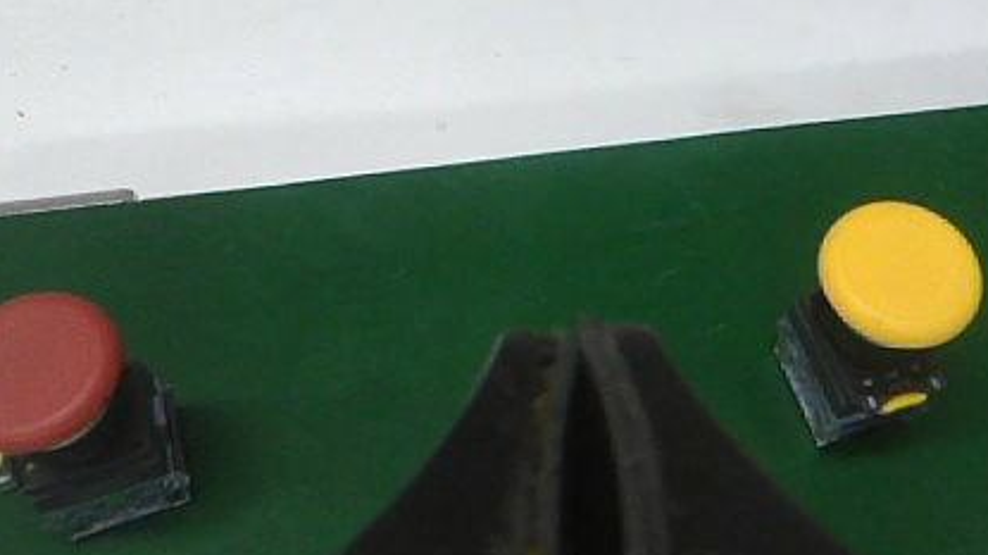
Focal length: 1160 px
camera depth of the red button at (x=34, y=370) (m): 0.27
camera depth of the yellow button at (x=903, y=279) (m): 0.28
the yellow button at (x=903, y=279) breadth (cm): 4
